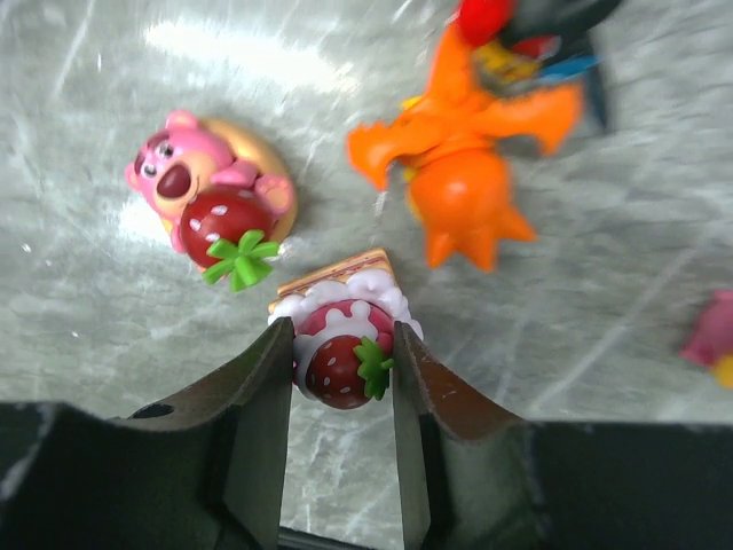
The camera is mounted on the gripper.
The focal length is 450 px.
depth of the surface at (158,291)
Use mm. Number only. 205
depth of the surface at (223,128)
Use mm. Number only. 169
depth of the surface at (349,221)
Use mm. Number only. 194
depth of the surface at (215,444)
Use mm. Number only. 66
